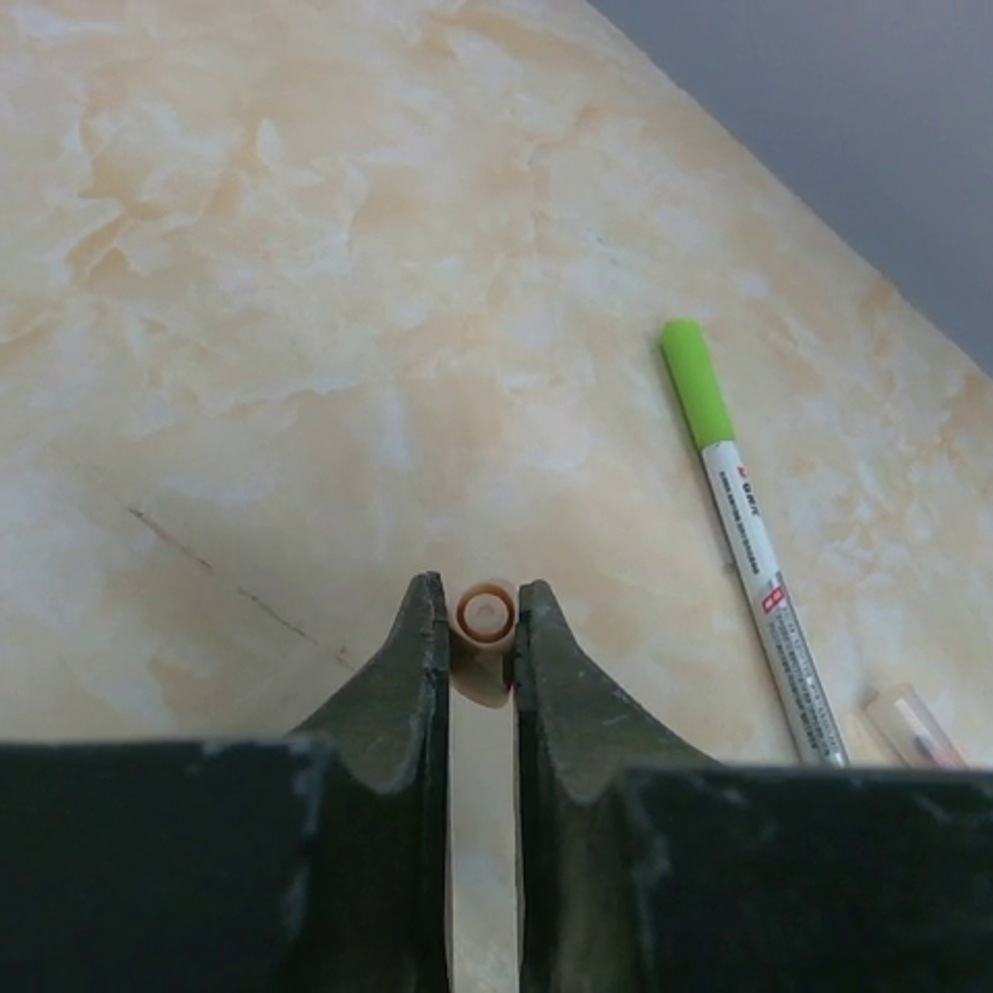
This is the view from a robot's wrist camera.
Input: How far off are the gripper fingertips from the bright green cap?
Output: 129 millimetres
